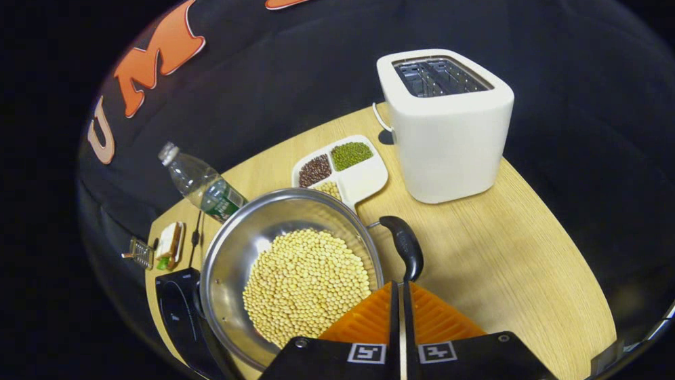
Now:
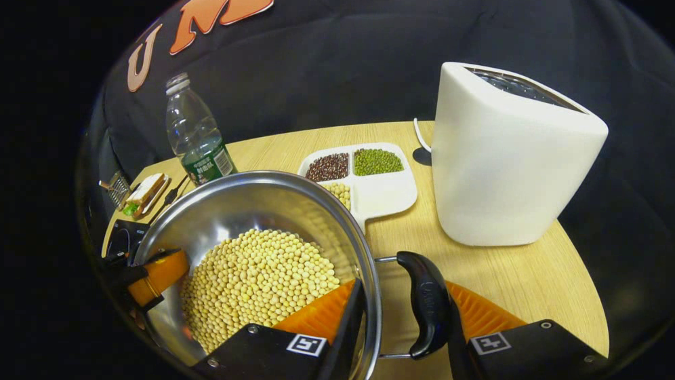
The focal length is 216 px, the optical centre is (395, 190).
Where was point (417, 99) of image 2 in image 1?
[370, 86]
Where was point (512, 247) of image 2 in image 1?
[471, 196]
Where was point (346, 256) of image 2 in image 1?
[351, 232]
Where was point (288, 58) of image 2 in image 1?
[243, 84]
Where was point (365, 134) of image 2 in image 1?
[335, 131]
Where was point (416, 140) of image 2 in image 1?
[378, 123]
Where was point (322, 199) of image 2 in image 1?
[319, 198]
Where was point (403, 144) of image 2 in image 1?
[368, 131]
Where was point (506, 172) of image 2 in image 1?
[436, 151]
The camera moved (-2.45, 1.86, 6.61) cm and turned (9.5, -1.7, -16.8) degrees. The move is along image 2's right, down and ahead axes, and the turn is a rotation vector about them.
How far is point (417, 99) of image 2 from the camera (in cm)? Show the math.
Match in image 1: (370, 86)
Lens distortion: too large to triangulate
Depth ≈ 42.6 cm
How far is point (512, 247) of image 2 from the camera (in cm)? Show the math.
Match in image 1: (471, 196)
Lens distortion: too large to triangulate
Depth ≈ 19.0 cm
